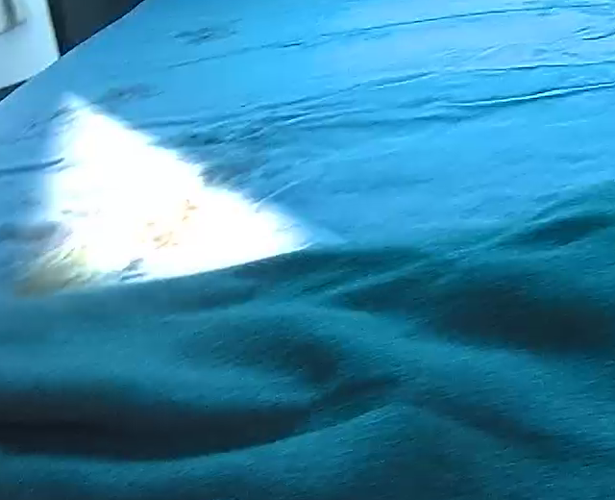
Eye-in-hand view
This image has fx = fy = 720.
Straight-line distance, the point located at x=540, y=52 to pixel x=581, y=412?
16.8 inches.

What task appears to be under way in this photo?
Possibly handling or arranging fabric, though this is unclear.

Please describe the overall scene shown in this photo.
Wrinkled blue and teal fabric fills most of the view, with a smoother, lighter expanse above and darker, loosely folded material below. A bright, overexposed white patch, roughly triangular and with faint yellowish marks, lies at the left. A small part of a white and dark background is visible in the upper left corner.

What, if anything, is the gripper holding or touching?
No gripper is visible, so this cannot be determined.

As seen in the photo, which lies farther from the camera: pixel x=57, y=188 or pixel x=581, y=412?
Pixel x=57, y=188.

